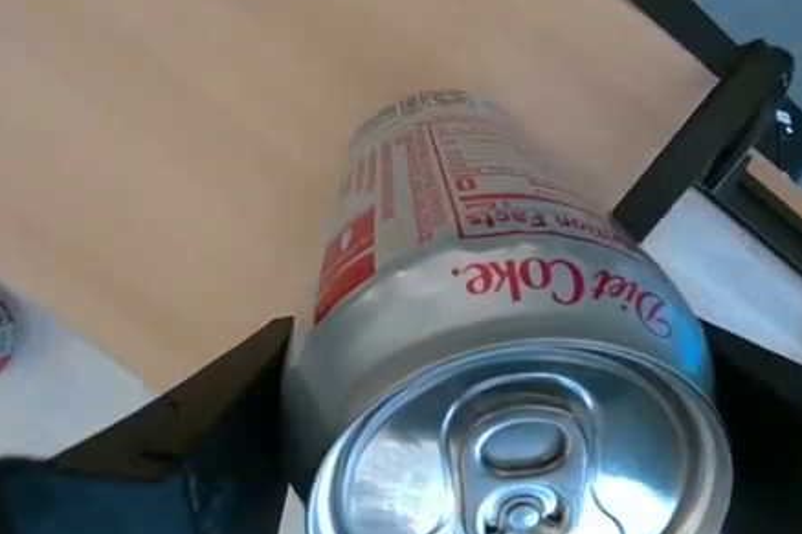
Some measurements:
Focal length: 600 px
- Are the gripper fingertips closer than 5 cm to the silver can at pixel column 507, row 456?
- yes
